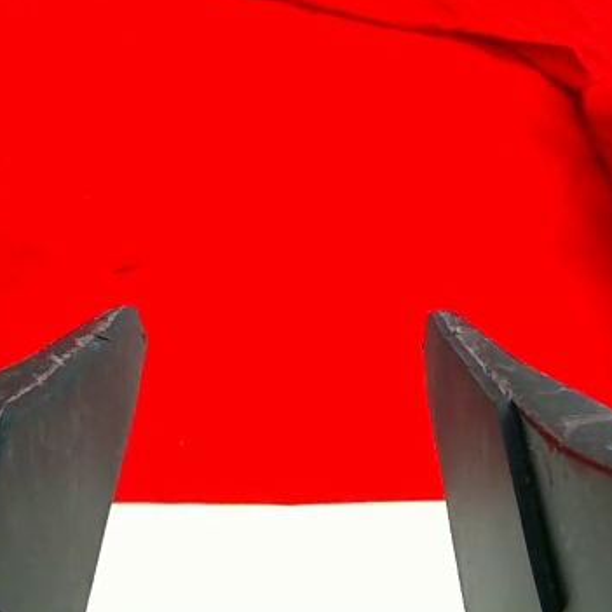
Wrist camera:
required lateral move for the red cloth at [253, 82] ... Left.
